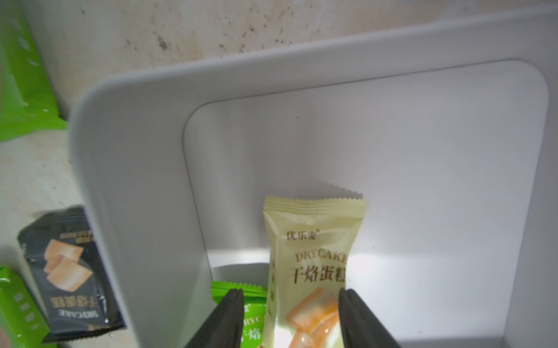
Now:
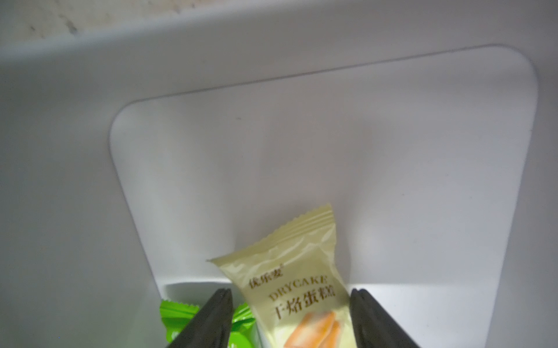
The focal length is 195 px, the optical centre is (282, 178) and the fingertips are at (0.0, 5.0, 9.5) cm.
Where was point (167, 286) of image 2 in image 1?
[218, 268]
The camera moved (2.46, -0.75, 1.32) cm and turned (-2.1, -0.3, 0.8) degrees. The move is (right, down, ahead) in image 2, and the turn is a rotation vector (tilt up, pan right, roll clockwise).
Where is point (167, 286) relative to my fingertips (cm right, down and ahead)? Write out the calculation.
Match in image 1: (218, 268)
Lens distortion: small
Without the rotation = (218, 268) rotated by (2.1, 0.3, -0.8) degrees = (221, 260)
Parallax in x = 221 - 167 = 54 px
Pixels from centre = 221 - 282 = -61 px
Depth = (focal length * move right - pixels from centre * move ahead) / parallax = (195 * 2.46 - (-61) * 1.32) / 54 = (479.7 - (-80.52)) / 54 = 560.22 / 54 = 10.4 cm
Right of the camera ≈ -6.1 cm
Down from the camera ≈ 5.4 cm
From the fingertips = (right, down, depth) - fingertips = (-6.1, 5.4, 10.4) - (0.0, 5.0, 9.5) = (-6.1, 0.4, 0.9) cm
Would closing now pinch that exact spot? no
